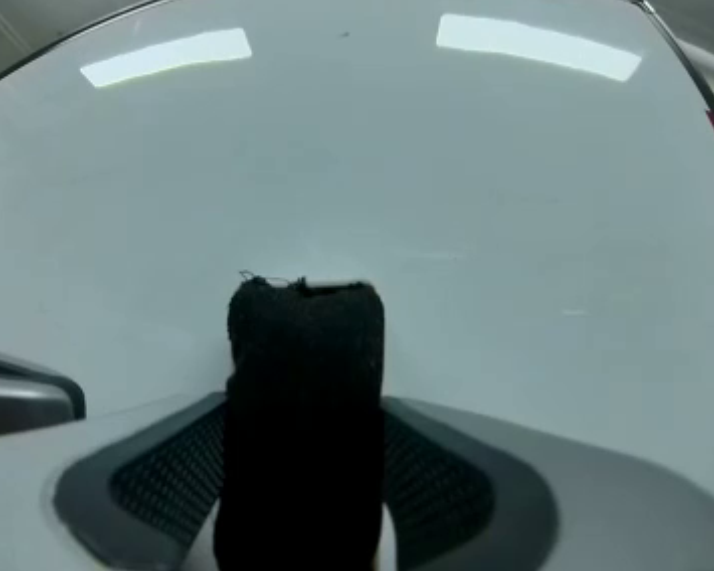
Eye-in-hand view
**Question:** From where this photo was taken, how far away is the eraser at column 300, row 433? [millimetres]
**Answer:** I'd estimate 95 mm.

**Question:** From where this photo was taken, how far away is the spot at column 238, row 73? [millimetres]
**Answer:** I'd estimate 177 mm.

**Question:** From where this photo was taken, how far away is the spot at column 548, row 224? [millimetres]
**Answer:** I'd estimate 146 mm.

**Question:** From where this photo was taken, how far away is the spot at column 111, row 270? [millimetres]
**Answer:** I'd estimate 146 mm.

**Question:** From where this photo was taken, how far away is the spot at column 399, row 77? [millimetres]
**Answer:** I'd estimate 170 mm.

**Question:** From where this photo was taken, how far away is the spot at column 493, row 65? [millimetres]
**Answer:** I'd estimate 171 mm.

